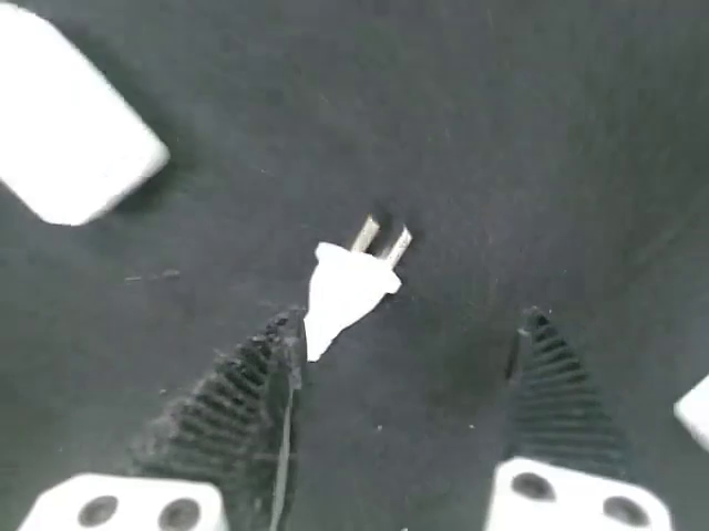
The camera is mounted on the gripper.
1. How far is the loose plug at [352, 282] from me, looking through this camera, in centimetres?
15.5 centimetres
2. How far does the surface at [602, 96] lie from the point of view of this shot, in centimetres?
14.7 centimetres
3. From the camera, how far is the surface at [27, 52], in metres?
0.121 metres
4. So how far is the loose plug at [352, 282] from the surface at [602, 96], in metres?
0.091 metres
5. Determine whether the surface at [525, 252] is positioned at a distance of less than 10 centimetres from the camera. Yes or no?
No
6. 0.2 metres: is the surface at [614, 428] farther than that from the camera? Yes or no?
No
